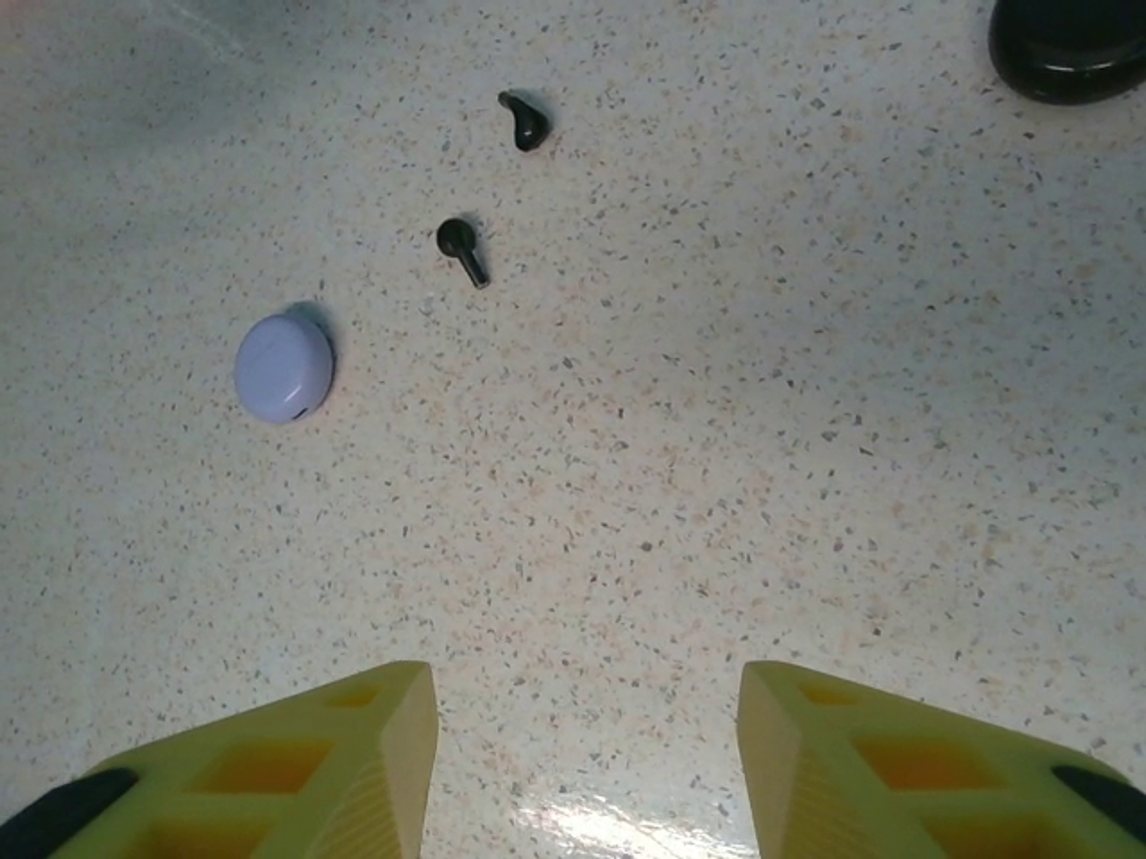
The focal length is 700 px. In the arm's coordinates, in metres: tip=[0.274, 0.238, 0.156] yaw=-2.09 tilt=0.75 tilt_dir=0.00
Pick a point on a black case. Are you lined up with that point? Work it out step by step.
Black case: pixel (1073, 43)
Where the gripper would land, going straight down: (776, 615)
Offset right in the picture: about 0.093 m
Offset up in the picture: about 0.154 m
Picture right, in the arm's axes = (cos(yaw), sin(yaw)) = (cos(-2.09), sin(-2.09)) = (-0.496, -0.868)
Picture up, in the arm's axes = (-sin(yaw), cos(yaw)) = (0.868, -0.496)
Move = offset right * picture right + offset up * picture up = 0.093 * (-0.496, -0.868) + 0.154 * (0.868, -0.496) = (0.088, -0.157) m
Goal = tip + move = (0.274, 0.238) + (0.088, -0.157) = (0.362, 0.081) m
Length of the move = sqrt(0.088^2 + (-0.157)^2) = 0.180 m
Lined up (within 0.02 m)? 0.180 >= 0.02, so no
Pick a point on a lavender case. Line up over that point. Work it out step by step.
Lavender case: pixel (283, 367)
Where the gripper would land, going straight down: (776, 615)
Offset right in the picture: about -0.198 m
Offset up in the picture: about 0.101 m
Picture right, in the arm's axes = (cos(yaw), sin(yaw)) = (cos(-2.09), sin(-2.09)) = (-0.496, -0.868)
Picture up, in the arm's axes = (-sin(yaw), cos(yaw)) = (0.868, -0.496)
Move = offset right * picture right + offset up * picture up = -0.198 * (-0.496, -0.868) + 0.101 * (0.868, -0.496) = (0.186, 0.122) m
Goal = tip + move = (0.274, 0.238) + (0.186, 0.122) = (0.460, 0.360) m
Length of the move = sqrt(0.186^2 + 0.122^2) = 0.222 m
Already lined up (within 0.02 m)? 0.222 >= 0.02, so no
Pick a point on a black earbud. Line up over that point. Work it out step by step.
Black earbud: pixel (462, 244)
Where the gripper would land, going straight down: (776, 615)
Offset right in the picture: about -0.113 m
Offset up in the picture: about 0.144 m
Picture right, in the arm's axes = (cos(yaw), sin(yaw)) = (cos(-2.09), sin(-2.09)) = (-0.496, -0.868)
Picture up, in the arm's axes = (-sin(yaw), cos(yaw)) = (0.868, -0.496)
Move = offset right * picture right + offset up * picture up = -0.113 * (-0.496, -0.868) + 0.144 * (0.868, -0.496) = (0.181, 0.027) m
Goal = tip + move = (0.274, 0.238) + (0.181, 0.027) = (0.455, 0.265) m
Length of the move = sqrt(0.181^2 + 0.027^2) = 0.183 m
Already lined up (within 0.02 m)? 0.183 >= 0.02, so no
